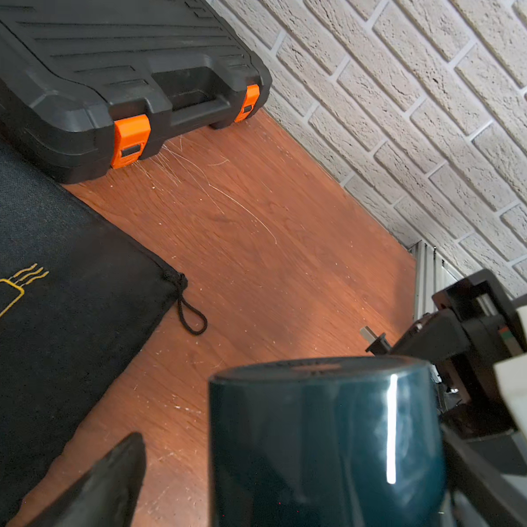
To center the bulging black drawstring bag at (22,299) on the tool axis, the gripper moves 20.5 centimeters to the left and 3.1 centimeters down.
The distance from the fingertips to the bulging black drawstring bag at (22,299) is 24.5 centimeters.
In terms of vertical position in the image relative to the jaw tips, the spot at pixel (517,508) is further down.
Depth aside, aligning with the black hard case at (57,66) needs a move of 19.5 centimeters to the left and 12.0 centimeters up.
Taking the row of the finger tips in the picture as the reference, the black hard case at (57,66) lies above it.
